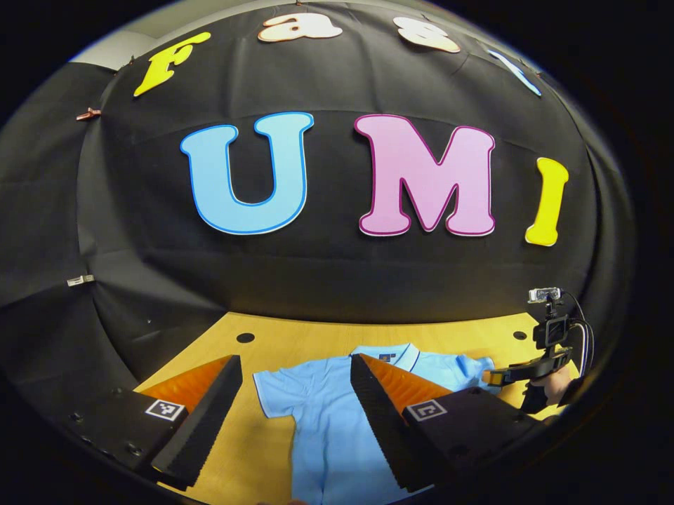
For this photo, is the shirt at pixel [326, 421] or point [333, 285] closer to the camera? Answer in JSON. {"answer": "shirt at pixel [326, 421]"}
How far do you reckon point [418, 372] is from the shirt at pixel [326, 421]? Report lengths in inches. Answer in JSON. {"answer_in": 9.3}
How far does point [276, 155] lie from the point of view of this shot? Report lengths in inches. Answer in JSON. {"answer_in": 17.0}
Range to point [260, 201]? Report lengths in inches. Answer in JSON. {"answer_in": 18.5}
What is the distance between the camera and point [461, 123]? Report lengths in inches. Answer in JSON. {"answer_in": 15.6}
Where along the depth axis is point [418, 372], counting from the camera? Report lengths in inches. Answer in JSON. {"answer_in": 16.3}
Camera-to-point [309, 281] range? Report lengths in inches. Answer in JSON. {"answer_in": 22.3}
